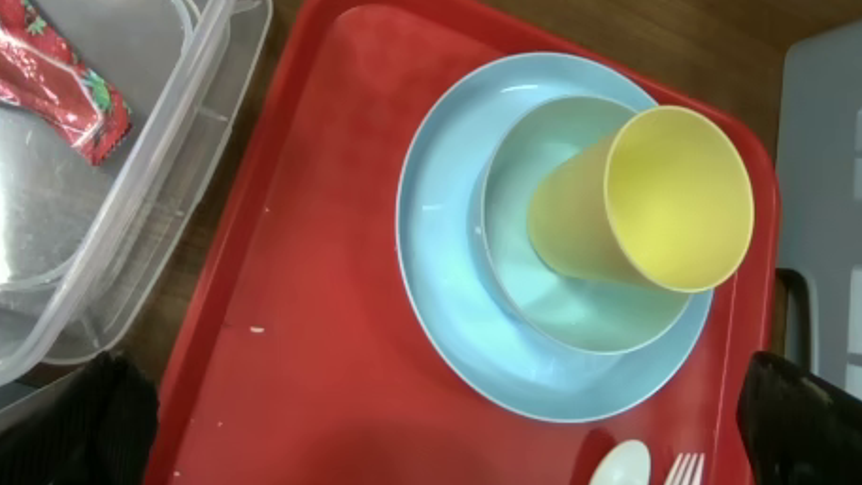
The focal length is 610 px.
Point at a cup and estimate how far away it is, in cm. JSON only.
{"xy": [642, 206], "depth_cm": 25.9}
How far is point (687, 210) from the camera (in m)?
0.257
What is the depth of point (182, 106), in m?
0.180
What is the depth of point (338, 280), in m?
0.285
